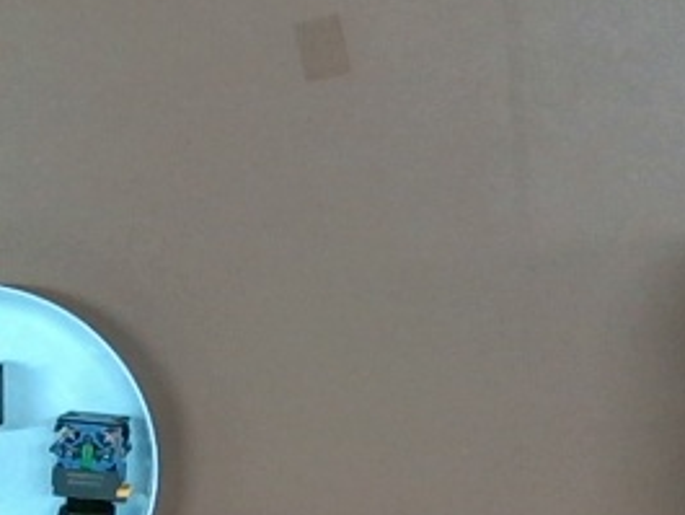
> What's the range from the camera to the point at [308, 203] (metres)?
0.516m
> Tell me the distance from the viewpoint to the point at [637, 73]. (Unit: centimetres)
51.7cm
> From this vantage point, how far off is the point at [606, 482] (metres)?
0.523m
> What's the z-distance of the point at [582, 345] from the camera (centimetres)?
52.1cm
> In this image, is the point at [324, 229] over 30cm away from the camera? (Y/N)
Y
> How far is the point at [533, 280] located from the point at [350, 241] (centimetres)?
9.7cm
